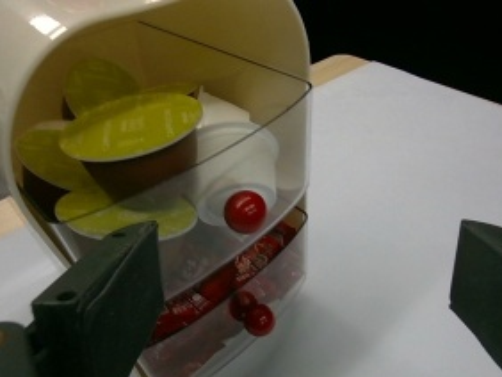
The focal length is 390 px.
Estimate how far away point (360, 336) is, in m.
0.260
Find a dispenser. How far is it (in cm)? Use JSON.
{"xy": [168, 116], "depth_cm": 15.8}
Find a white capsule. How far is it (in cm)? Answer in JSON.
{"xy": [234, 169], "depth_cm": 14.7}
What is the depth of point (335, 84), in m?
0.537
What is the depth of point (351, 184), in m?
0.378
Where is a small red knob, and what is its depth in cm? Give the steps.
Location: (244, 210)
Edge pixels: (235, 231), (254, 192)
Span in pixels = √((254 − 235)² + (231 − 192)²) = 43 px
Real span ≈ 1.6 cm
Distance = focal length × real span ÷ span in pixels = 390 × 1.6 ÷ 43 = 14.5 cm
